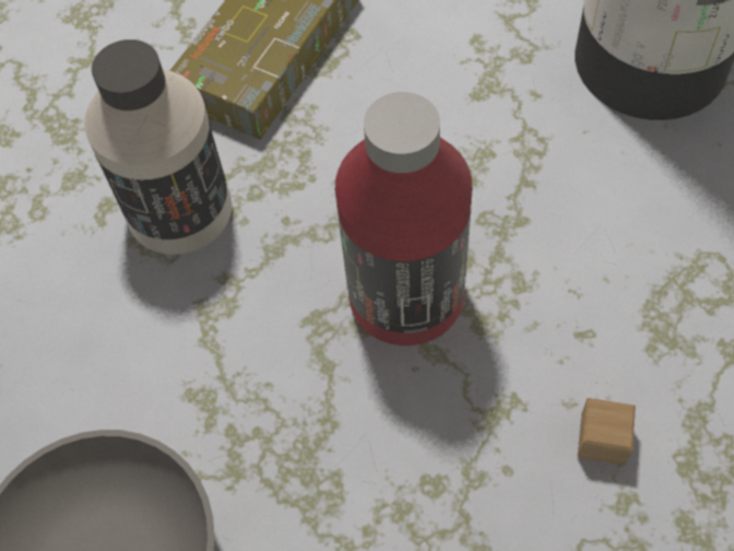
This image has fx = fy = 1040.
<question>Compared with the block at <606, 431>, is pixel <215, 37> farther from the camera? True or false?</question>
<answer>true</answer>
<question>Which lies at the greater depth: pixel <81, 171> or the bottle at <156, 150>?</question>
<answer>pixel <81, 171></answer>
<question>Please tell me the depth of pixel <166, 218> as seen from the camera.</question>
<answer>20.3 in</answer>
